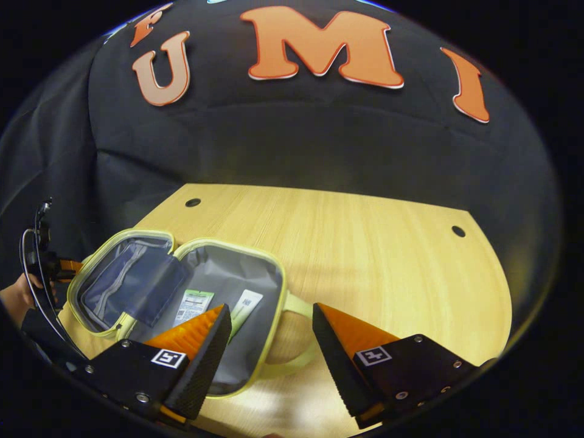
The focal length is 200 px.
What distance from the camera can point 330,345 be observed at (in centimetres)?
9.4

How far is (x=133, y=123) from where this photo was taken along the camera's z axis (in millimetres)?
457

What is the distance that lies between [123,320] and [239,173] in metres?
0.545

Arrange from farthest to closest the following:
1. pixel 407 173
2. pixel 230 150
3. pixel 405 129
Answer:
pixel 230 150 → pixel 407 173 → pixel 405 129

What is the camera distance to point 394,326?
0.252 metres

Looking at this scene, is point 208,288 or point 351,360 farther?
point 208,288

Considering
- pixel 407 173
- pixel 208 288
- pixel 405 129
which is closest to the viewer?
pixel 208 288

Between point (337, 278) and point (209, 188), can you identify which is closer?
point (337, 278)

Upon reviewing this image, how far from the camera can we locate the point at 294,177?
56.8 cm

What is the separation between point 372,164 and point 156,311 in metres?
0.598

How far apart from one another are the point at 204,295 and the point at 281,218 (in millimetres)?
288

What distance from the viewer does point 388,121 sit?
1.249 feet

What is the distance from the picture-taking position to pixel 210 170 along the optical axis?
596 mm

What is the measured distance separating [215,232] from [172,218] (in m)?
0.174

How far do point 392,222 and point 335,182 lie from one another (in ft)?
0.676

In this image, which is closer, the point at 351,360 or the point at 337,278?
the point at 351,360

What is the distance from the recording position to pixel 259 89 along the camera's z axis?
38.0 centimetres

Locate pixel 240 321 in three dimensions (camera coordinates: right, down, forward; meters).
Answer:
(-0.073, 0.176, 0.252)

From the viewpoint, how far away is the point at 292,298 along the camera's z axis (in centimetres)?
26.7

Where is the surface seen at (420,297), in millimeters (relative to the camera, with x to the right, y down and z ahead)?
(255, 165, 292)

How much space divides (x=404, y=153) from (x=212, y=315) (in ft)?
1.802

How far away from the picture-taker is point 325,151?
19.12 inches

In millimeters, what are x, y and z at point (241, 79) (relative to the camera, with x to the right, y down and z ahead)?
(-110, -401, 361)
